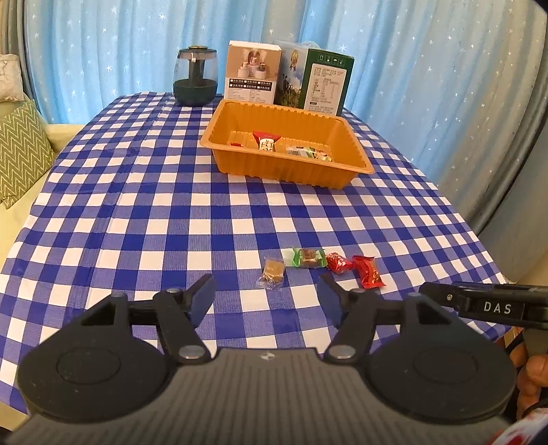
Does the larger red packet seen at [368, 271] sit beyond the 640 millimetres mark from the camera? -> no
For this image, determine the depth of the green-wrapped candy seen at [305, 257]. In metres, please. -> 0.290 metres, roughly.
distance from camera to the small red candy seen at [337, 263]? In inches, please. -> Its depth is about 11.2 inches.
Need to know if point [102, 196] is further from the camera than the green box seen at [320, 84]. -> no
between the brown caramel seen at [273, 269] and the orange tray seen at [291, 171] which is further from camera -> The orange tray, I'd say.
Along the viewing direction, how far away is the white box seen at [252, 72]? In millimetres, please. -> Its depth is about 571 millimetres.
